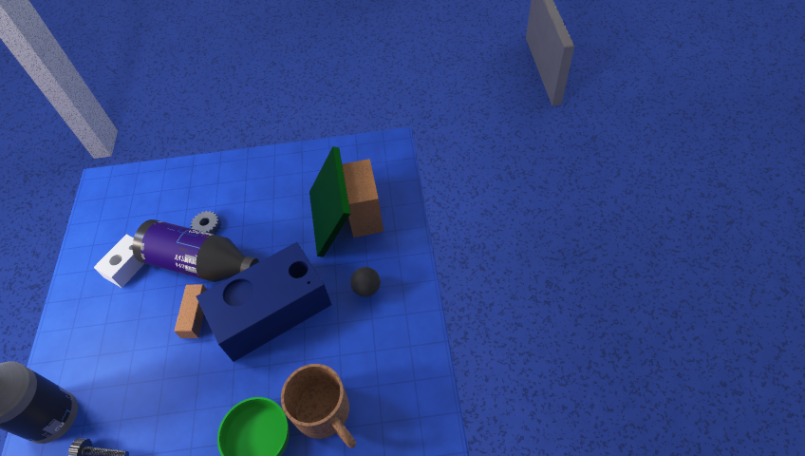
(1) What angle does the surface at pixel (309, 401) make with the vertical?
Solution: 90 deg.
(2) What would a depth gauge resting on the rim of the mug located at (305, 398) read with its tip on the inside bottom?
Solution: 6 centimeters.
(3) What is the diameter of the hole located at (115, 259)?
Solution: 2 centimeters.
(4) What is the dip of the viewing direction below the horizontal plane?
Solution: 55 deg.
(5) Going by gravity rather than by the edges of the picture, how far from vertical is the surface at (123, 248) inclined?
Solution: 89 deg.
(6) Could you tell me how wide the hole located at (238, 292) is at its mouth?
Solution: 4 centimeters.
